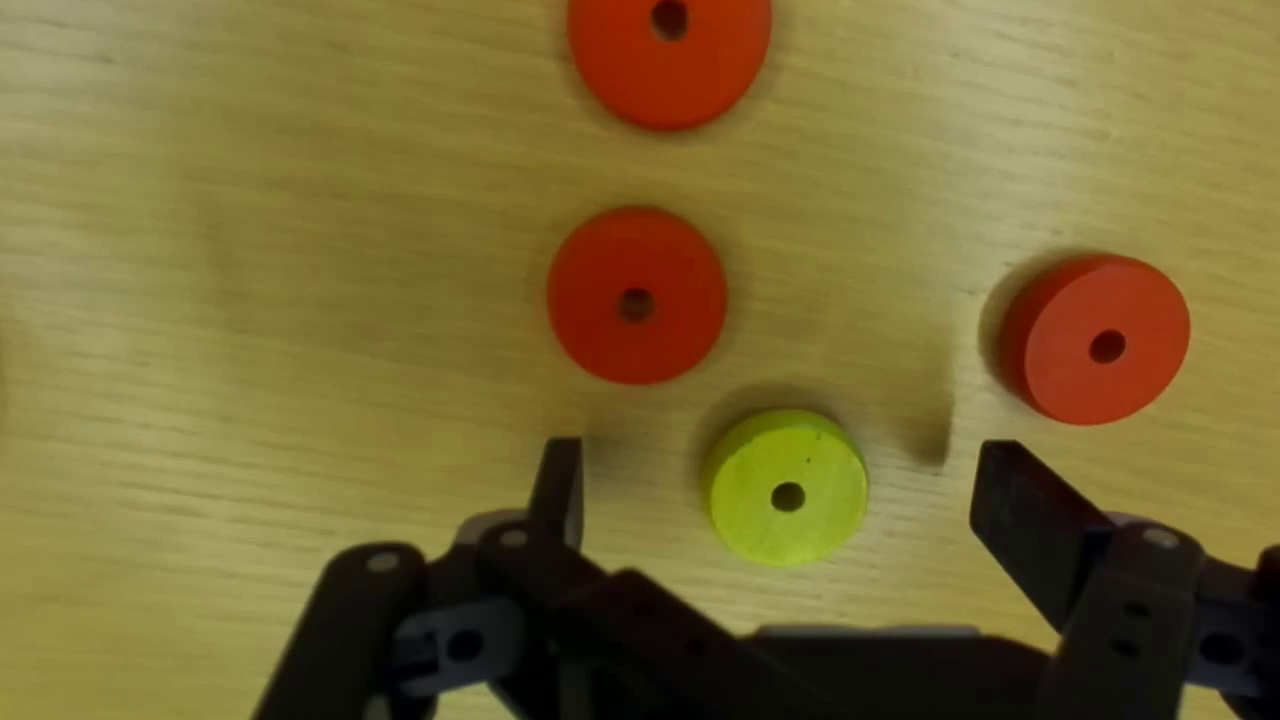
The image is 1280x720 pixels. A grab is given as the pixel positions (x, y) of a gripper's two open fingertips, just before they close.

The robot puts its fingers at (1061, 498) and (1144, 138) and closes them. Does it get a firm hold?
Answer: Yes

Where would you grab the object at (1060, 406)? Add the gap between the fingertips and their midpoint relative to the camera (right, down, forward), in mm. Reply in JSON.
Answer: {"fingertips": [[1007, 448], [1167, 212]], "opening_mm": 60, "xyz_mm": [96, -6, 162]}

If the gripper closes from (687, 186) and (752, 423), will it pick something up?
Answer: No

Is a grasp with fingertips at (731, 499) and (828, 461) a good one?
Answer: No

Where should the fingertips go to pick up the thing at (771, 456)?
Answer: [[663, 528], [899, 430]]

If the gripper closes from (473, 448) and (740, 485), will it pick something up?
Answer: No

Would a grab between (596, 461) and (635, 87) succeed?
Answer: No

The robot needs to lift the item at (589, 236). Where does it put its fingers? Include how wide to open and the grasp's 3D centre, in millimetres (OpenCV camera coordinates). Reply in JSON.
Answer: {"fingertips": [[497, 310], [774, 275]], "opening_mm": 59, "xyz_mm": [-2, -15, 154]}

